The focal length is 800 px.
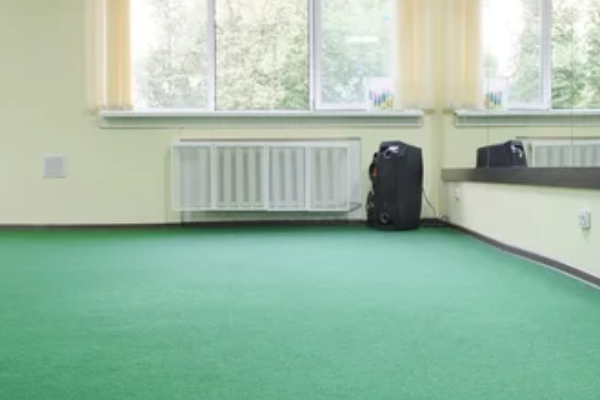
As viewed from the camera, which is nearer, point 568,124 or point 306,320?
point 306,320

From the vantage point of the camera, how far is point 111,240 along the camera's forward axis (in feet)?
18.0

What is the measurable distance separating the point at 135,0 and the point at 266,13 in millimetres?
1088

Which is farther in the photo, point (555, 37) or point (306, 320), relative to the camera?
point (555, 37)

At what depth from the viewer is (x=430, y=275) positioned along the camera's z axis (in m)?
3.68

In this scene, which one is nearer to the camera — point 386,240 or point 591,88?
point 591,88

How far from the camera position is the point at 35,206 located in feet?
21.5

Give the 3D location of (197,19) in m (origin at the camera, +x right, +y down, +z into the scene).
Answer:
(-0.85, -1.51, 6.65)

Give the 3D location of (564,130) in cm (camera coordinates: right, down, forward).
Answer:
(131, -35, 392)

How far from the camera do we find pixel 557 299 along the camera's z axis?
3010mm

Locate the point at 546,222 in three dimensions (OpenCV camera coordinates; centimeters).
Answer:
(126, 12, 403)

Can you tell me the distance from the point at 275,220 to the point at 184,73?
1.44m

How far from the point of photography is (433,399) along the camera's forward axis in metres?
1.73

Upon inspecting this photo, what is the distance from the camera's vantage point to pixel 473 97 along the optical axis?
586cm

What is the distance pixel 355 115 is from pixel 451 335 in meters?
4.24

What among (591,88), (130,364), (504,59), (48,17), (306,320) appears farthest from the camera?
(48,17)

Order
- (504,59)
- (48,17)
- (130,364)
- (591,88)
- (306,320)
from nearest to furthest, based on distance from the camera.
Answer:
(130,364) < (306,320) < (591,88) < (504,59) < (48,17)

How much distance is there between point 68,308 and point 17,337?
49cm

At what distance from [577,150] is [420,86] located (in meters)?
2.86

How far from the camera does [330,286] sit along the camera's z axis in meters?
3.38

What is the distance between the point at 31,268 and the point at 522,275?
2411 mm

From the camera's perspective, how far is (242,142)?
642 cm

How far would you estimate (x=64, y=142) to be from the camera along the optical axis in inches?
257
